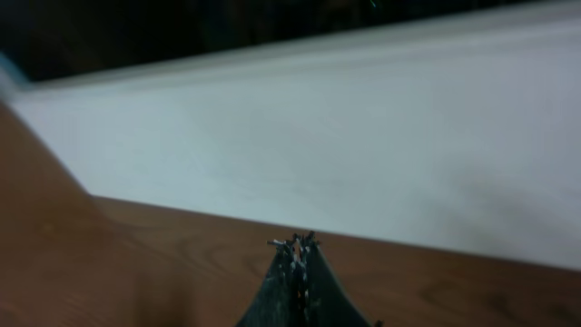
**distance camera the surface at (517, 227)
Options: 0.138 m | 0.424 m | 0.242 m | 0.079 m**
0.424 m

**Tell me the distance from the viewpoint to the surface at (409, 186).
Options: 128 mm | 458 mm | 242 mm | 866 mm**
458 mm

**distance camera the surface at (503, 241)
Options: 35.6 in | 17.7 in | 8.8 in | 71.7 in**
17.7 in

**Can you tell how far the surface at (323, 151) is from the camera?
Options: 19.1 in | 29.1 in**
19.1 in

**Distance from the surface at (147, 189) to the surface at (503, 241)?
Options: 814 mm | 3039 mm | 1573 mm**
814 mm

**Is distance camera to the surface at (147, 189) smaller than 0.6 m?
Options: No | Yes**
No

